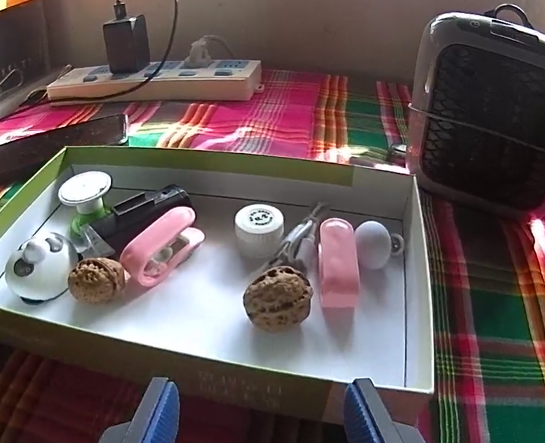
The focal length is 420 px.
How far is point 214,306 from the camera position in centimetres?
20.8

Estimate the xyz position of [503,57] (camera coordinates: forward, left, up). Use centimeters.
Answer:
(21.6, -13.9, 10.4)

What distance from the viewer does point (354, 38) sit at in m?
0.510

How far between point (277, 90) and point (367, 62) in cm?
15.0

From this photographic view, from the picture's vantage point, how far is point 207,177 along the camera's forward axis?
0.275 meters

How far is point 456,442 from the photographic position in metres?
0.149

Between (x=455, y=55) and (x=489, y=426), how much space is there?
20.7 centimetres

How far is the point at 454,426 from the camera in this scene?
0.508 ft

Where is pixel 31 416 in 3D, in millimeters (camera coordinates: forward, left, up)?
(154, 109, -85)

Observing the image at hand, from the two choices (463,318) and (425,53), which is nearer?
(463,318)

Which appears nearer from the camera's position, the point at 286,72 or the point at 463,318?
the point at 463,318

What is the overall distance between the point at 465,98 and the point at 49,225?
11.10 inches

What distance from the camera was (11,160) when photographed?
1.070 feet

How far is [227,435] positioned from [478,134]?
0.227 metres

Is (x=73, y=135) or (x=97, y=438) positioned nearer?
(x=97, y=438)

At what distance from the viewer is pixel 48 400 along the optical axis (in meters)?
0.161

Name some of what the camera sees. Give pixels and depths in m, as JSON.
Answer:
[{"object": "white cap", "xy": [259, 228], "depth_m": 0.227}, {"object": "shallow green box", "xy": [192, 365], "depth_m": 0.148}, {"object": "small grey heater", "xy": [500, 125], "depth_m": 0.236}]

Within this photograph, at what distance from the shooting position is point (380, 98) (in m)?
0.454
